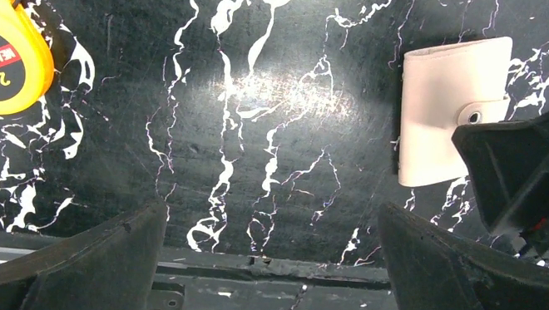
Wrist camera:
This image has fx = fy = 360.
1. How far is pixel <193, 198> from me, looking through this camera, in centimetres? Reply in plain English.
From the viewpoint of this photo, pixel <193, 198> is 27.5 cm away.
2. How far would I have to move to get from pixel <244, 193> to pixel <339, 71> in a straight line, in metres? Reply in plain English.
The estimated distance from pixel <339, 71> to pixel <244, 193> is 0.115 m.
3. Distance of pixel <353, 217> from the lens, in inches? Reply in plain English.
The camera sees pixel <353, 217> at a depth of 12.3 in.
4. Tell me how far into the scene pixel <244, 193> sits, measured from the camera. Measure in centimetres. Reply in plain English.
Along the camera's viewing axis, pixel <244, 193> is 28.1 cm out.
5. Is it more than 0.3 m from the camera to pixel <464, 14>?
No
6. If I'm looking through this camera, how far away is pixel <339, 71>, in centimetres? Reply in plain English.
From the viewpoint of this photo, pixel <339, 71> is 24.8 cm away.
